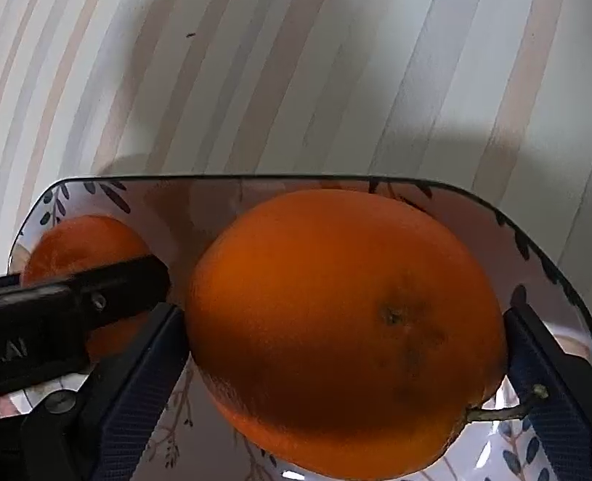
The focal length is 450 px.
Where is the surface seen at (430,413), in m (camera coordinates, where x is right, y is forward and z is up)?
(0.028, 0.090, -0.038)

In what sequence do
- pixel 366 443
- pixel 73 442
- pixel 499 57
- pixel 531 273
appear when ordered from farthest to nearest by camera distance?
pixel 499 57
pixel 531 273
pixel 366 443
pixel 73 442

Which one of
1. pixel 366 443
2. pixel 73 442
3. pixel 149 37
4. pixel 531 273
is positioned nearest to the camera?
pixel 73 442

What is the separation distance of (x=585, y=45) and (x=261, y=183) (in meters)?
0.130

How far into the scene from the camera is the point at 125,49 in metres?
0.209

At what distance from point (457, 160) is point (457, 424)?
0.309 ft

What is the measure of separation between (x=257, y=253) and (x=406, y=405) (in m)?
0.047

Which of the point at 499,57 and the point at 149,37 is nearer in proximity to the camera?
the point at 499,57

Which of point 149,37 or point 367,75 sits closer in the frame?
point 367,75

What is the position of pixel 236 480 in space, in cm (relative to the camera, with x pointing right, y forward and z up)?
(-2.9, 18.2, -10.9)

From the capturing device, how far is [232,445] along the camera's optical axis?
18.5 cm

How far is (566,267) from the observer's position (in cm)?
13.6

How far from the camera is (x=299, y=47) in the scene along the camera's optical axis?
0.171 meters

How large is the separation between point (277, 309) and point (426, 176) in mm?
87

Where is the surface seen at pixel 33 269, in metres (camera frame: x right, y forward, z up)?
(-0.111, 0.165, -0.015)

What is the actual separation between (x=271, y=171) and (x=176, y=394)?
11.1cm

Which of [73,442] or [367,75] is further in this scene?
[367,75]

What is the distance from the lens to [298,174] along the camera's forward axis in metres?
0.174

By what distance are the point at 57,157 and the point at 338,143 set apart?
16.9 centimetres

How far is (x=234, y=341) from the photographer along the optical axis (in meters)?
0.099

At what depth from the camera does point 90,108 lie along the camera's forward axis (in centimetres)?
22.0

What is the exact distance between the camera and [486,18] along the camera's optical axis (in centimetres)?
14.1

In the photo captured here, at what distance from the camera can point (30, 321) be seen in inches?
3.55
